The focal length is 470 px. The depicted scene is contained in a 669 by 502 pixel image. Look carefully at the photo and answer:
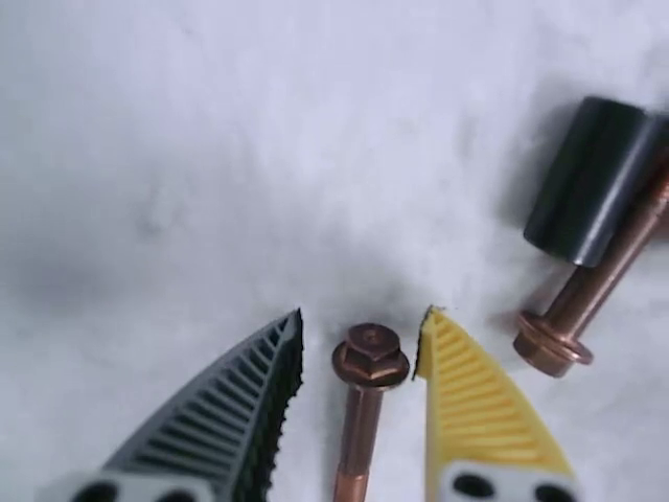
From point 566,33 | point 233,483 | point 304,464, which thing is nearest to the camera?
point 233,483

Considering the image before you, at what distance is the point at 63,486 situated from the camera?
0.072m

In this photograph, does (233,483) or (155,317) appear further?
(155,317)

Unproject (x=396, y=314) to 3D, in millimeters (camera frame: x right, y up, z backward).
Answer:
(17, -17, -128)

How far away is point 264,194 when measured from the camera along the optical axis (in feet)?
0.379

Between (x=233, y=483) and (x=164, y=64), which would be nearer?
(x=233, y=483)

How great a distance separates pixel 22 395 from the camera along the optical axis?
13.9 centimetres

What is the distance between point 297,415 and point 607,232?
0.096m

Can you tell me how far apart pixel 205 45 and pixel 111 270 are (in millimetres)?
62

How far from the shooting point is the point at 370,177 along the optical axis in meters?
0.114

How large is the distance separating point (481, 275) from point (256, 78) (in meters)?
0.074

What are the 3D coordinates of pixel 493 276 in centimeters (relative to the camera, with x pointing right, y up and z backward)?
(4.1, -0.6, -12.3)

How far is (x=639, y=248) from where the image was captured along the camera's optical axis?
0.361 feet

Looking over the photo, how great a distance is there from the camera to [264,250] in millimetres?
121

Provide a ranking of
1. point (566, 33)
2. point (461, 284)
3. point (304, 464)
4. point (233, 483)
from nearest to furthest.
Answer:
point (233, 483), point (566, 33), point (461, 284), point (304, 464)

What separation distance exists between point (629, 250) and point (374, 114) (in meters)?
0.067

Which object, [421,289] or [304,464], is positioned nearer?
[421,289]

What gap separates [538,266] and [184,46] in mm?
100

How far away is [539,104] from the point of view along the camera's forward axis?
107 millimetres

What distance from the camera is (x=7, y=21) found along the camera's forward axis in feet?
0.334

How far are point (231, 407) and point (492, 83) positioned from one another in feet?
0.290

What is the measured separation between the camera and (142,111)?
0.108m

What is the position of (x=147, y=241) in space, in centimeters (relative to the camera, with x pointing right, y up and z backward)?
(-4.8, 0.3, -12.0)
